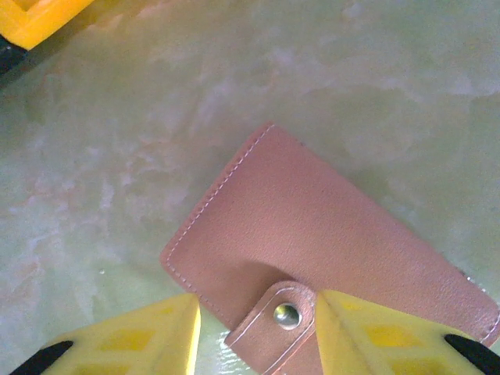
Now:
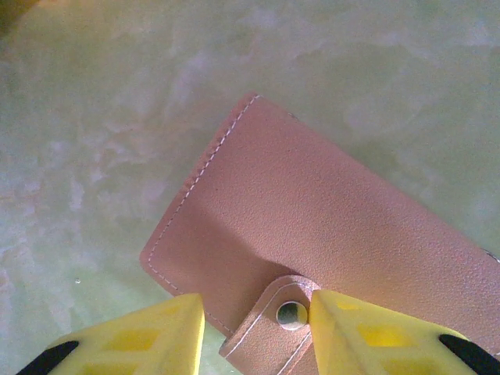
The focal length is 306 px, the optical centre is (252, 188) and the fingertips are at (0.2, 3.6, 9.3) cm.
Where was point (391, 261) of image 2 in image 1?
[378, 273]
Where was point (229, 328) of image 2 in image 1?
[233, 323]
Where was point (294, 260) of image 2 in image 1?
[294, 268]
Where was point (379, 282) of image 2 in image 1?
[367, 290]
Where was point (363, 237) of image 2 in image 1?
[355, 251]
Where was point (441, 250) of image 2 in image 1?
[420, 266]
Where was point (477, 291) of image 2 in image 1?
[448, 302]
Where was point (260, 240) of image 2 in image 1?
[266, 248]
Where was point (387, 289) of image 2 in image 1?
[375, 297]
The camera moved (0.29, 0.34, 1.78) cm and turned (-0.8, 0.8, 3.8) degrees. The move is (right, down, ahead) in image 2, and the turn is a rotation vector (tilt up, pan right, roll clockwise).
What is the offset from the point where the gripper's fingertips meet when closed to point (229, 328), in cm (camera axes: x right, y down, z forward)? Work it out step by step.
Match in image 1: (233, 323)
Lens distortion: small, but there's too little parallax to triangulate reliably
Estimated depth ≈ 10.3 cm
Right of the camera = (x - centre x) * depth / focal length = (229 - 252) * 10.3 / 306 = -0.8 cm
Down from the camera = (y - centre y) * depth / focal length = (328 - 188) * 10.3 / 306 = 4.7 cm
Offset = (right, down, depth) - fingertips = (-0.8, 4.7, 10.3) - (0.2, 3.6, 9.3) = (-1.0, 1.1, 1.0) cm
Between the fingers? maybe
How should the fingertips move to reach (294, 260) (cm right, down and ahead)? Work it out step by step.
Match in image 1: (294, 268)
Lens distortion: small
Corrected for the turn = (294, 268) rotated by (0.8, -0.8, -3.8) degrees = (295, 261)
Disparity in x = 295 - 294 = 1 px, too small to triangulate
Estimated depth ≈ 9.5 cm
Right of the camera = (x - centre x) * depth / focal length = (294 - 252) * 9.5 / 306 = 1.3 cm
Down from the camera = (y - centre y) * depth / focal length = (260 - 188) * 9.5 / 306 = 2.2 cm
Offset = (right, down, depth) - fingertips = (1.3, 2.2, 9.5) - (0.2, 3.6, 9.3) = (1.1, -1.4, 0.2) cm
Between the fingers? maybe
